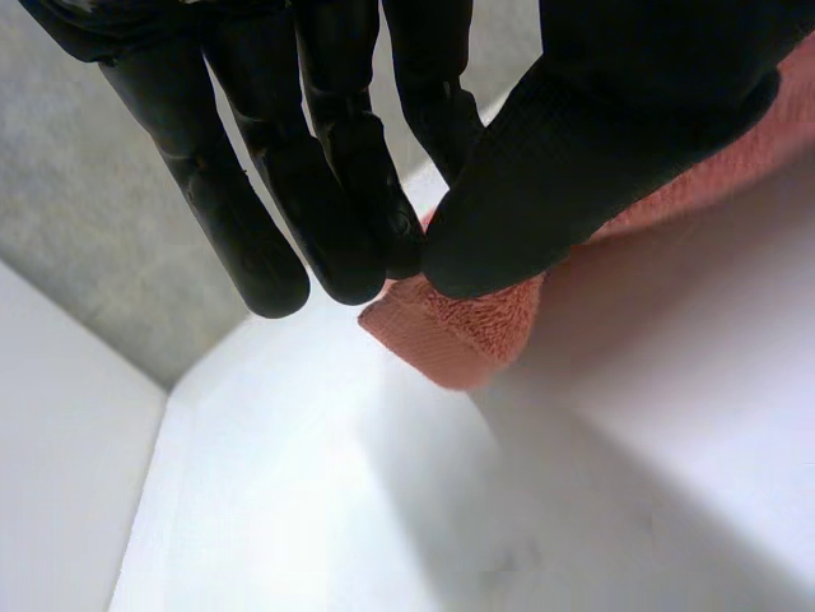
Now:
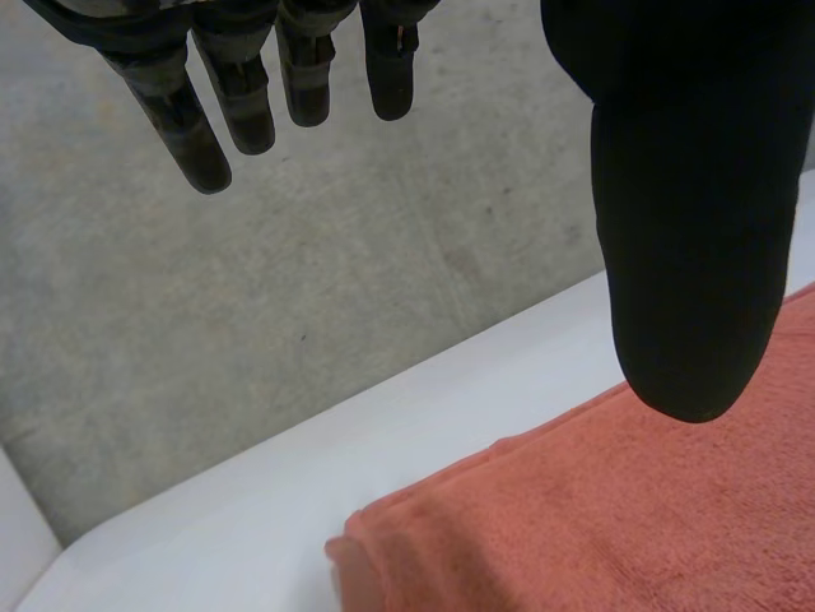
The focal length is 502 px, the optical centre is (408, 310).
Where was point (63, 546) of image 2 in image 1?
[167, 390]
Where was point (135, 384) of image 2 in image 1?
[172, 244]
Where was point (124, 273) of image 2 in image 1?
[120, 139]
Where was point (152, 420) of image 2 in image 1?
[199, 272]
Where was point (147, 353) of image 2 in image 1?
[172, 213]
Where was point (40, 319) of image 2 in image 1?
[61, 205]
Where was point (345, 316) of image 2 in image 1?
hidden
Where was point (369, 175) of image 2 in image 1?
out of view
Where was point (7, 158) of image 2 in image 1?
out of view
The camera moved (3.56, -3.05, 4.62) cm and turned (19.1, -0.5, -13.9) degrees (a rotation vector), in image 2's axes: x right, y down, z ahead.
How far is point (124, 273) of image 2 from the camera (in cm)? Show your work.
Match in image 1: (120, 139)
Lens distortion: small
Corrected for the turn = (120, 139) rotated by (-19.1, 0.5, 13.9) degrees = (173, 254)
Shift in x = 173 - 124 = 49 px
Pixels from centre = 173 - 408 = -235 px
Depth = (focal length · move right - pixels from centre · move ahead) / shift = (502 · 3.56 - (-235) · 4.62) / 49 = (1787.12 - (-1085.7)) / 49 = 2872.82 / 49 = 58.6 cm
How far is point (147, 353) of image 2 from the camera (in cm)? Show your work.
Match in image 1: (172, 213)
Lens distortion: small
Corrected for the turn = (172, 213) rotated by (-19.1, 0.5, 13.9) degrees = (193, 328)
Shift in x = 193 - 147 = 46 px
Pixels from centre = 193 - 408 = -215 px
Depth = (focal length · move right - pixels from centre · move ahead) / shift = (502 · 3.56 - (-215) · 4.62) / 46 = (1787.12 - (-993.3)) / 46 = 2780.42 / 46 = 60.4 cm
